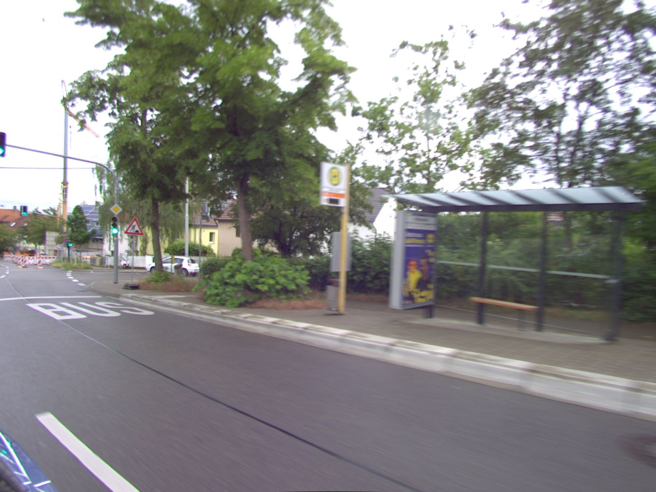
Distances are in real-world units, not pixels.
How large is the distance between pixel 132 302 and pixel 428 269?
384 inches

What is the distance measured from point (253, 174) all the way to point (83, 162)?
1156 cm

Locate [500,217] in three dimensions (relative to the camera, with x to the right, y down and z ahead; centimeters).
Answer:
(686, -111, 1616)

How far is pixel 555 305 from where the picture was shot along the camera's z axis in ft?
36.5

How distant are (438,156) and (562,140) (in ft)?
26.5

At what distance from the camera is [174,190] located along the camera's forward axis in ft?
59.6

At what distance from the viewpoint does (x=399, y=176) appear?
15.4 meters

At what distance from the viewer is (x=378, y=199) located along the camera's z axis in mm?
17588

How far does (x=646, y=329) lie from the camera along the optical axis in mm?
8086

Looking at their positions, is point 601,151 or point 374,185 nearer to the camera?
point 601,151

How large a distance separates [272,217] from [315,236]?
5.05 meters

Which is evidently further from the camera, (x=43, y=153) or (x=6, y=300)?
(x=43, y=153)

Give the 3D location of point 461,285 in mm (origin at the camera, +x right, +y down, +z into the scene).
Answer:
(3789, 1106, 11583)

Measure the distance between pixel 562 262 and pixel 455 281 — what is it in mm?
2772

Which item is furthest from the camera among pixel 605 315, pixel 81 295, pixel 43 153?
pixel 43 153

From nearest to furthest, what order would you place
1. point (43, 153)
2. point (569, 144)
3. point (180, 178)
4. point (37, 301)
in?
point (569, 144) → point (37, 301) → point (180, 178) → point (43, 153)

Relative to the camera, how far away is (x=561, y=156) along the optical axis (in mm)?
10325

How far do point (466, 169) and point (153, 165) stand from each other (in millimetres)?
13330

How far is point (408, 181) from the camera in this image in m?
17.5

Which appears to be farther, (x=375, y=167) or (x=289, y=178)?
(x=375, y=167)

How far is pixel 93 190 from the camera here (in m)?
38.5

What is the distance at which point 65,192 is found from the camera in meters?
59.4

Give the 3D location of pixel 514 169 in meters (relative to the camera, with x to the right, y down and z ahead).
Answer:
(4.82, -1.93, 10.50)
